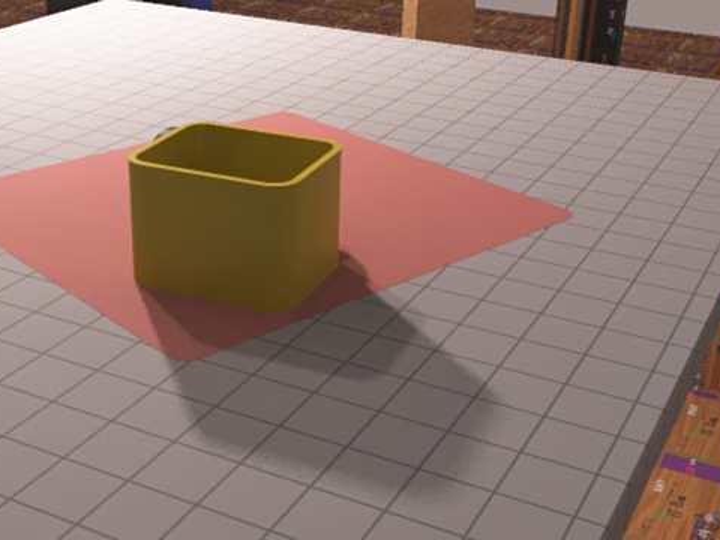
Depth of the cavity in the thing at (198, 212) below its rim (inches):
2.8
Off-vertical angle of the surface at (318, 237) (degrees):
0
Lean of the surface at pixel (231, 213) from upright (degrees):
0
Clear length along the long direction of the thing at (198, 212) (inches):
3.9
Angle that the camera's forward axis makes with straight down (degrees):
66
